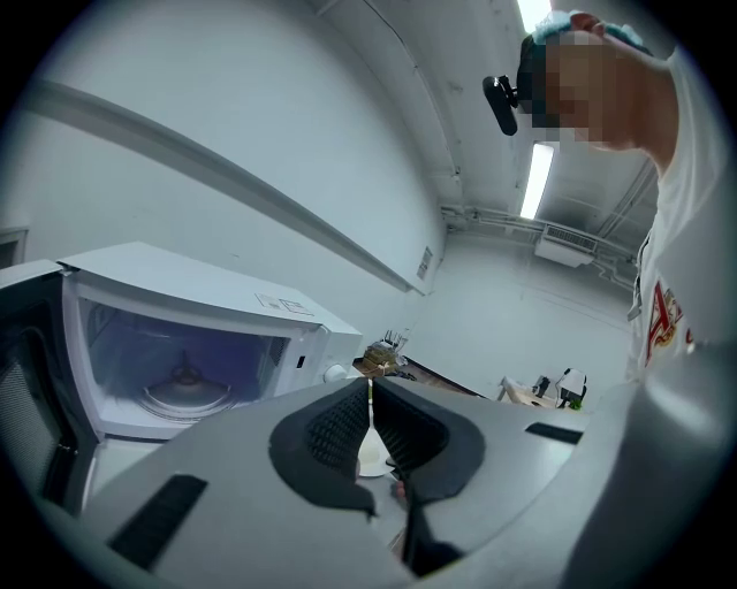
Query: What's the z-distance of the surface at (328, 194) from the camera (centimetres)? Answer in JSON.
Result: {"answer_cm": 122.9}
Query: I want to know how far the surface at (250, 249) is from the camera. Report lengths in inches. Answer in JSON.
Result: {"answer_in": 41.4}
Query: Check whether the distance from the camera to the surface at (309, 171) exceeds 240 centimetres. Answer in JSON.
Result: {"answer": false}
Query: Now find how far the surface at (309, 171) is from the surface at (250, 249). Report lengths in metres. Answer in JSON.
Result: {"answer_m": 0.680}
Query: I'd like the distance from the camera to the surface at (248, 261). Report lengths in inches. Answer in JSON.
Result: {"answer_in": 42.1}
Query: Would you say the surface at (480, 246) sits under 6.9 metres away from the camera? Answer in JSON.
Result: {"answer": true}
